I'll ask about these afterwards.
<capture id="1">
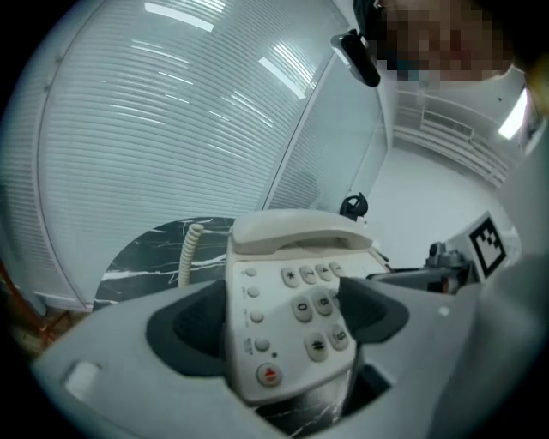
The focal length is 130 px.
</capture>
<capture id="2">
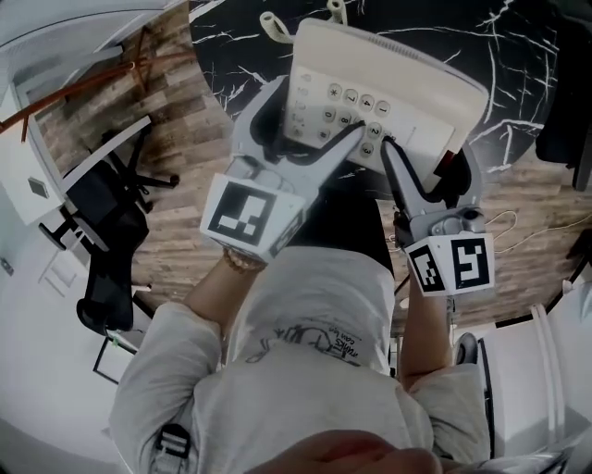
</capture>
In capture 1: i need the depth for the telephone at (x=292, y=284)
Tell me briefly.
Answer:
Seen from the camera, the telephone at (x=292, y=284) lies at a depth of 91 millimeters.
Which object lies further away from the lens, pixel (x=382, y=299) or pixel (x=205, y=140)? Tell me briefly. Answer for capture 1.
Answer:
Ranking pixel (x=382, y=299) and pixel (x=205, y=140) by depth, the farther comes out as pixel (x=205, y=140).
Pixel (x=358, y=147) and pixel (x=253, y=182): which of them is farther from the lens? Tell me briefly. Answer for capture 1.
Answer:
Looking at pixel (x=358, y=147) and pixel (x=253, y=182), the one further back is pixel (x=358, y=147).
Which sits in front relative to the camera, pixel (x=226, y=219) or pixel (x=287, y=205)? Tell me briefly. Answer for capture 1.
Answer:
Measured from the camera, the closer of pixel (x=226, y=219) and pixel (x=287, y=205) is pixel (x=226, y=219).
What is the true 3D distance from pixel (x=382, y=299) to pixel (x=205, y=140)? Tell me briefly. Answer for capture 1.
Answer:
The distance from pixel (x=382, y=299) to pixel (x=205, y=140) is 573 millimeters.
